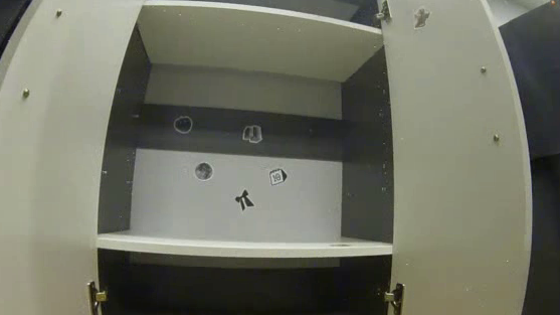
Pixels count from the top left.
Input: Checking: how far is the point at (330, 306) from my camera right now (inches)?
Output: 26.2in
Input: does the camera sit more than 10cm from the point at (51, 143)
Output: yes
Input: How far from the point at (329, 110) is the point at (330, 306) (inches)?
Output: 20.5in
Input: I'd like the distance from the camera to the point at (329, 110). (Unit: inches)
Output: 30.1in
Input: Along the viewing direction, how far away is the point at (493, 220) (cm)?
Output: 28.0cm
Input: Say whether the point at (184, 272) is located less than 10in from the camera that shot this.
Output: no
